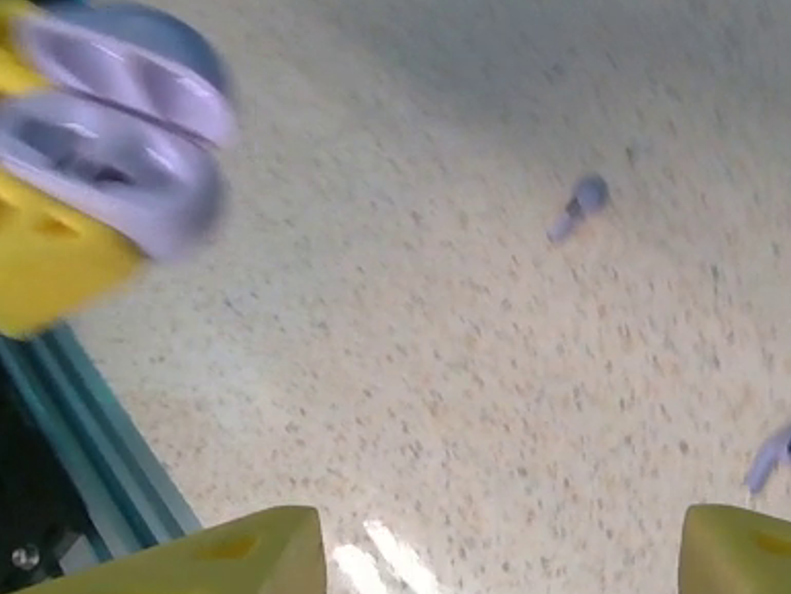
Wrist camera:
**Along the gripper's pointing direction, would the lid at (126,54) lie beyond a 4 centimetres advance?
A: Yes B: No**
A

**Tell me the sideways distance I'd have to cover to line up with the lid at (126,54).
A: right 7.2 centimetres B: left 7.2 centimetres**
B

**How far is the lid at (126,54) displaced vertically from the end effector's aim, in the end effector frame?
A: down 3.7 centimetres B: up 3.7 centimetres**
B

